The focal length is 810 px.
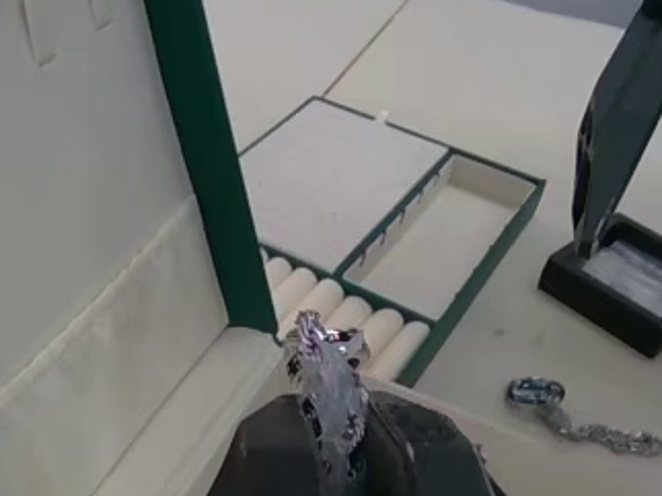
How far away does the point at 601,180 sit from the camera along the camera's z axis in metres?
0.231

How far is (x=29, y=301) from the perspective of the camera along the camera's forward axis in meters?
0.201

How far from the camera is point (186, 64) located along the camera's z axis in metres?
0.243

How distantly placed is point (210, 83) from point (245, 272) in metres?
0.069

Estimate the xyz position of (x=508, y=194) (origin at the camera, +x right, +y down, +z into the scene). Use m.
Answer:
(0.099, -0.029, 0.471)

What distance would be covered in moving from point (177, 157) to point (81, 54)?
5.2 centimetres

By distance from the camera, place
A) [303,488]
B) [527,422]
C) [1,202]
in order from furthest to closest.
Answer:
[527,422], [1,202], [303,488]

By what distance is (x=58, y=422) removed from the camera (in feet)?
0.701

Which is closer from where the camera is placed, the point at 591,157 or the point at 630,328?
the point at 591,157

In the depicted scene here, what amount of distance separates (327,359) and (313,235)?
1.014 ft

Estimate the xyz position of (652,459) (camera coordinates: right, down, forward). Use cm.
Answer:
(13.3, 8.8, 33.7)

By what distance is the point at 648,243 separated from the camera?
17.23 inches

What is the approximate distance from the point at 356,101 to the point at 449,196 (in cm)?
11.7

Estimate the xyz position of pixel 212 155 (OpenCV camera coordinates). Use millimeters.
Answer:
(-38, -29, 260)

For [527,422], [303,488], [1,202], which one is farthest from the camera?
[527,422]

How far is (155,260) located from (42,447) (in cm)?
6.8

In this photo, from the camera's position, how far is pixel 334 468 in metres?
0.085

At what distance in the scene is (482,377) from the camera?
1.205 feet

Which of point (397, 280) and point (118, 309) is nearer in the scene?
point (118, 309)

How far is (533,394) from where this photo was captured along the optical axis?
1.165 ft

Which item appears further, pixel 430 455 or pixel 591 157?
pixel 591 157

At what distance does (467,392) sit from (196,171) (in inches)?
6.57

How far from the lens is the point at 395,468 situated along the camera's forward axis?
0.245 feet
